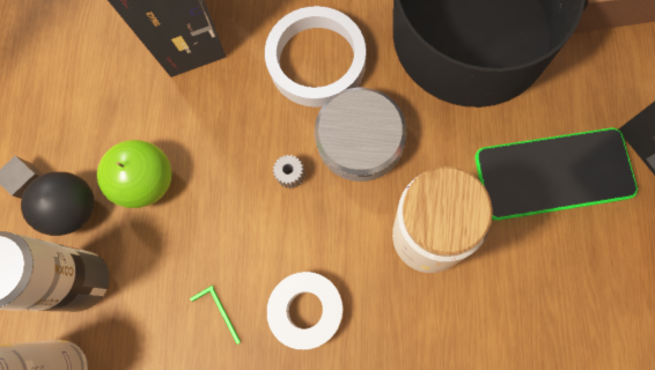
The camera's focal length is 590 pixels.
the spot at pixel (225, 57) distance to camera: 0.603 meters
larger camera distance the spot at pixel (576, 49) or the jar @ (441, 219): the spot at pixel (576, 49)
Distance (the spot at pixel (103, 160), the jar @ (441, 219)): 0.301 meters
measured distance the spot at pixel (619, 276) to the spot at pixel (225, 57): 0.435 meters
the spot at pixel (103, 160) depth (from camera): 0.537 meters
the spot at pixel (470, 36) z-depth: 0.589 meters
the spot at pixel (619, 276) z distance from camera: 0.531 meters
camera depth of the spot at pixel (154, 69): 0.608 meters
